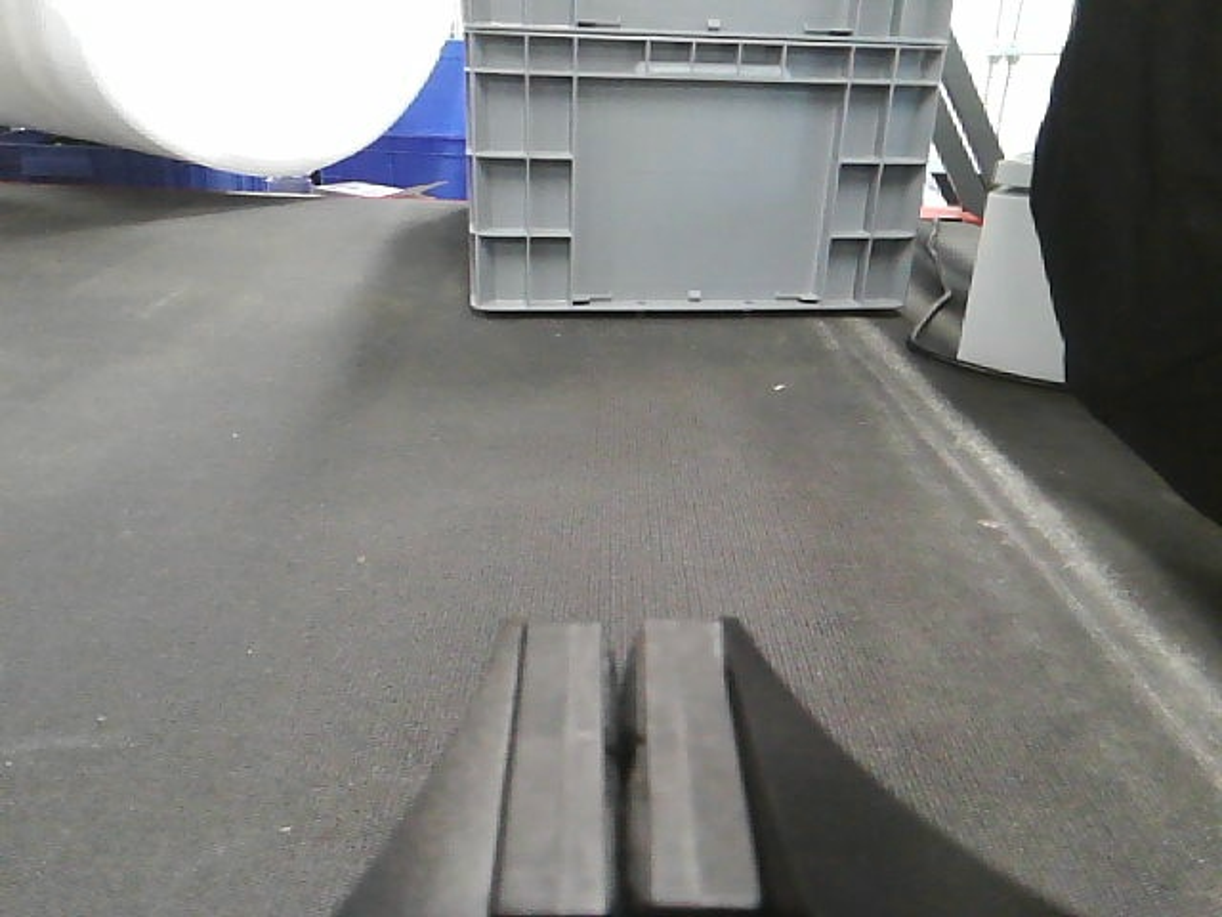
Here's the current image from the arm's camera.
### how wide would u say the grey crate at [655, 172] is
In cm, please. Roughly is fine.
22 cm

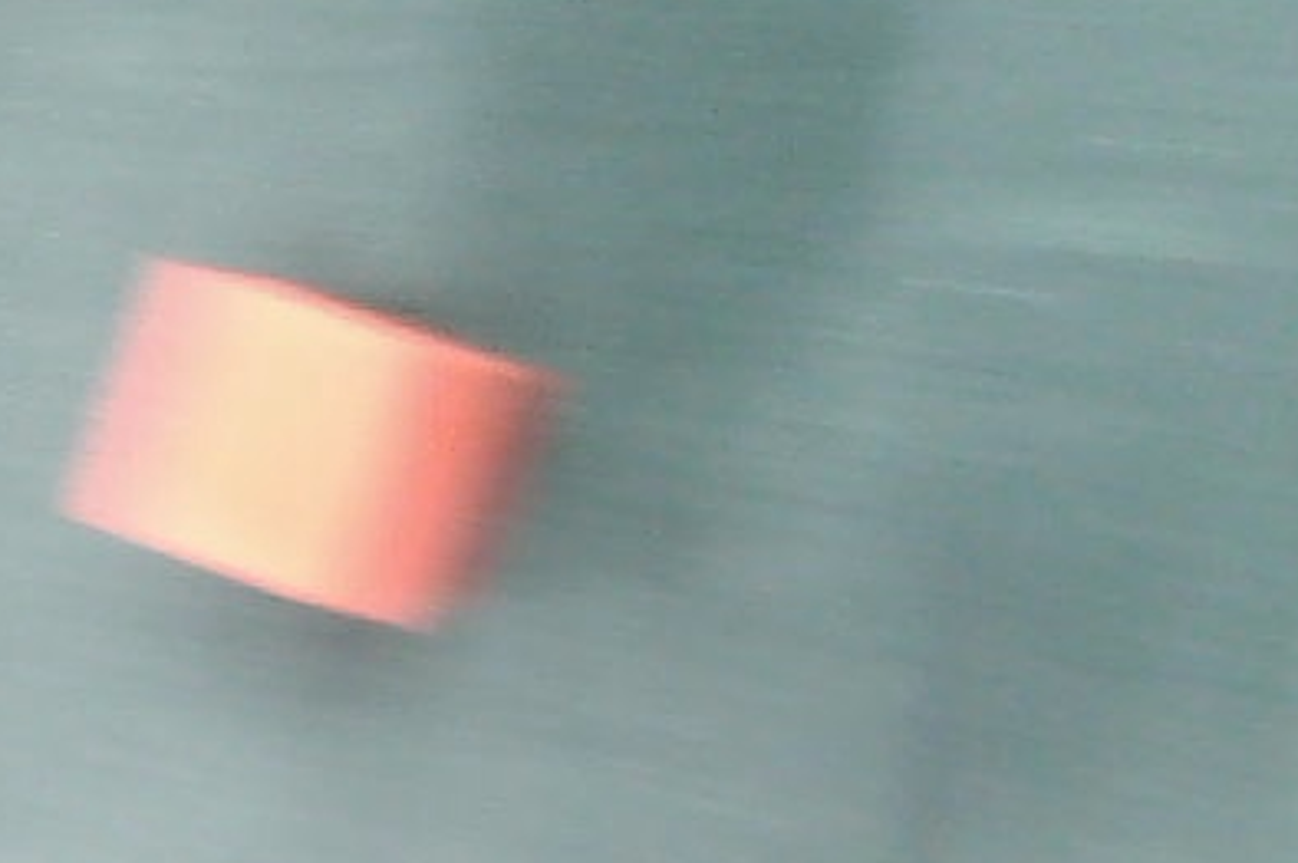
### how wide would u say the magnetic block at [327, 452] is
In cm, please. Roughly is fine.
3 cm

